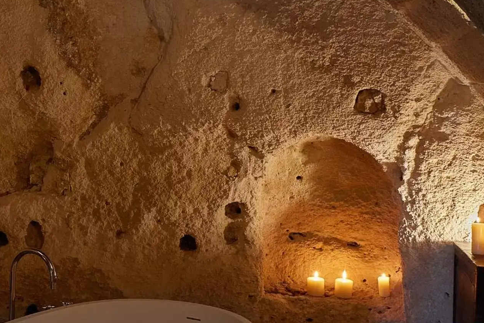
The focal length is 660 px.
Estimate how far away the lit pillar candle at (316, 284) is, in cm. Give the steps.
Endpoints: (316, 270), (316, 296)
Real span ~ 14.0 cm
Span in pixels = 296 - 270 = 26 px
Depth = focal length * real span / span in pixels = 660 * 14.0 / 26 = 355.4 cm
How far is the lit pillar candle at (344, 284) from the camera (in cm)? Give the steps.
Endpoints: (343, 270), (343, 297)
Real span ~ 14.6 cm
Span in pixels = 297 - 270 = 27 px
Depth = focal length * real span / span in pixels = 660 * 14.6 / 27 = 356.9 cm
